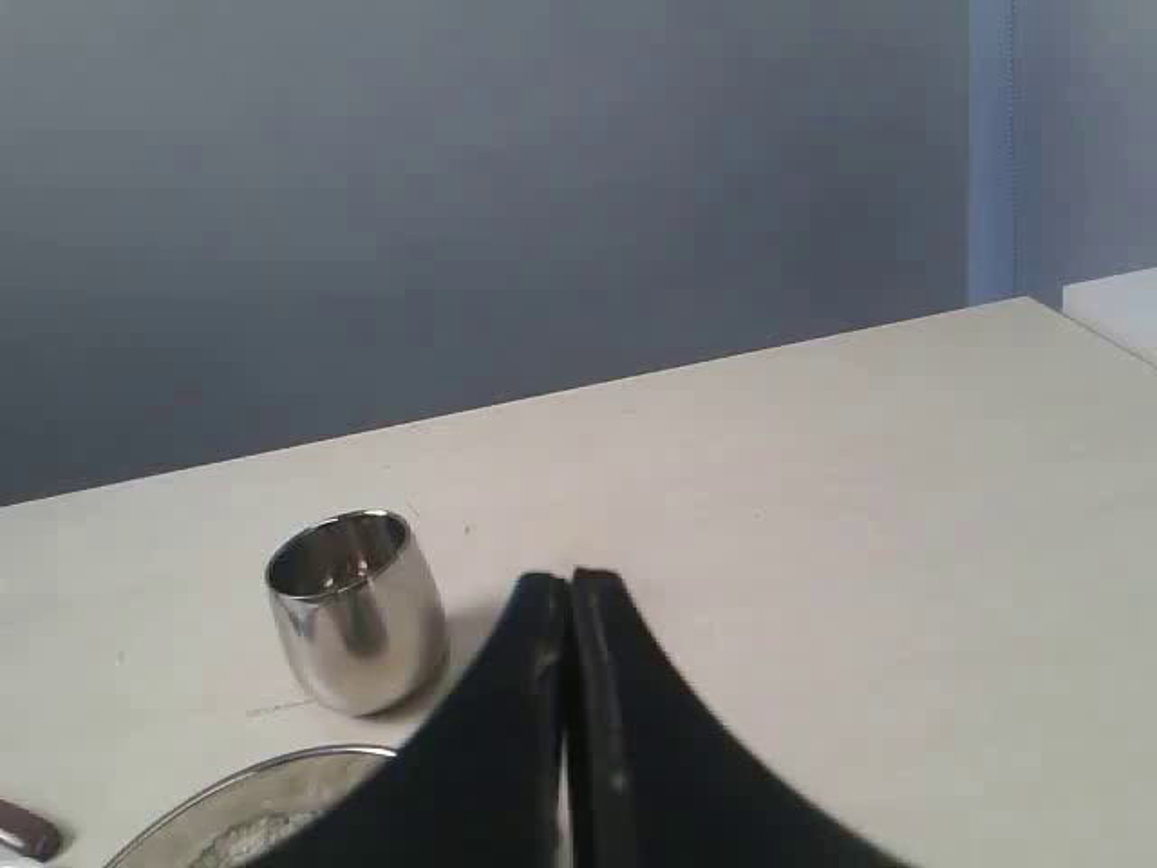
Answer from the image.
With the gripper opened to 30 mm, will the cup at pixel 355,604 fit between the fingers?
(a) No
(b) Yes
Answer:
(a)
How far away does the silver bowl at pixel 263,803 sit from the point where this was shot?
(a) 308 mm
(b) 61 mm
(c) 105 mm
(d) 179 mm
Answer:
(a)
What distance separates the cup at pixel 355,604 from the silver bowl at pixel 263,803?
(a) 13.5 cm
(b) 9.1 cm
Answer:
(b)
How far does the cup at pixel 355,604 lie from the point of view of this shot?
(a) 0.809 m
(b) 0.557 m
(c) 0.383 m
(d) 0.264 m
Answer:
(c)
